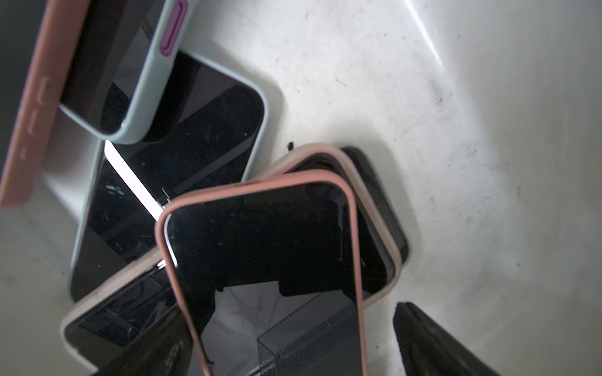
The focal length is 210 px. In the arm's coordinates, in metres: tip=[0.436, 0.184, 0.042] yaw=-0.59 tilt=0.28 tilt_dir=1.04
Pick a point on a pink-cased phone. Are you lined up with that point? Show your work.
Pink-cased phone: pixel (63, 17)
Going straight down, the gripper lands at: (296, 272)
Error right in the picture ~ -0.090 m
Error up in the picture ~ 0.113 m
Picture right, in the arm's axes = (cos(yaw), sin(yaw)) = (cos(-0.59), sin(-0.59)) = (0.831, -0.556)
Picture up, in the arm's axes = (-sin(yaw), cos(yaw)) = (0.556, 0.831)
Move = error right * picture right + error up * picture up = -0.090 * (0.831, -0.556) + 0.113 * (0.556, 0.831) = (-0.012, 0.144) m
Goal = tip + move = (0.436, 0.184) + (-0.012, 0.144) = (0.424, 0.328) m
Distance to move = sqrt((-0.012)**2 + 0.144**2) = 0.144 m
Lined up (within 0.02 m)? 0.144 >= 0.02, so no
